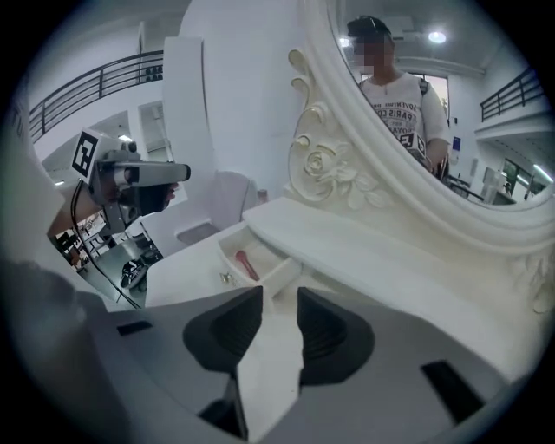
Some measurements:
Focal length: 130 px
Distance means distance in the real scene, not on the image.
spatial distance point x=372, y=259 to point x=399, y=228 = 7.6 centimeters
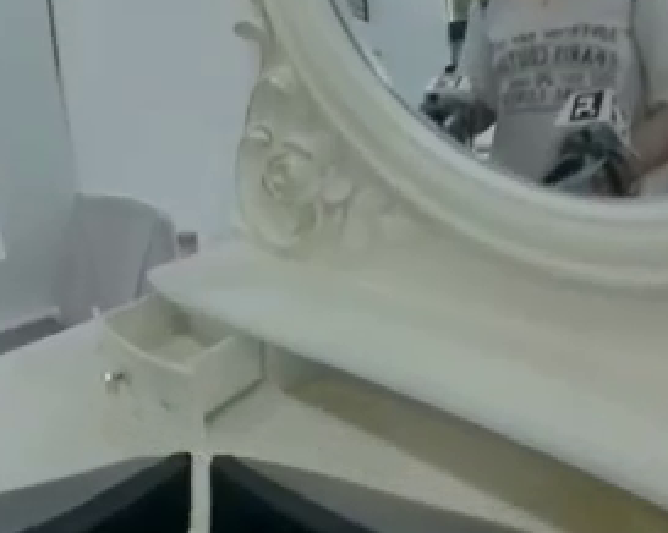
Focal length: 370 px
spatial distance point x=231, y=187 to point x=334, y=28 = 25.7 centimeters
